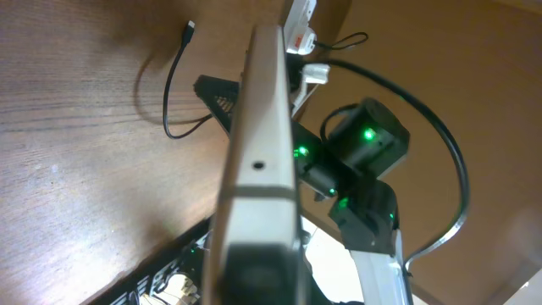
Operator: Tell me the distance from the viewpoint to the surface at column 185, row 92.
(A) 30.4 in (B) 14.9 in (C) 62.0 in (D) 7.3 in
Robot: B
Operator: How far back from the lens is the surface at column 226, row 140?
(A) 11.4 in (B) 21.9 in
Robot: B
Operator: the camera and the surface at column 530, row 203 less than 20 in apart?
(A) No (B) Yes
Robot: A
Operator: Distance from the surface at column 402, row 137 to the surface at column 185, row 92?
(A) 21.9 in (B) 11.0 in
Robot: B
Operator: Ranking the surface at column 30, row 25 and the surface at column 520, row 175 by distance from the camera, which comes out farther?
(A) the surface at column 520, row 175 (B) the surface at column 30, row 25
Robot: A
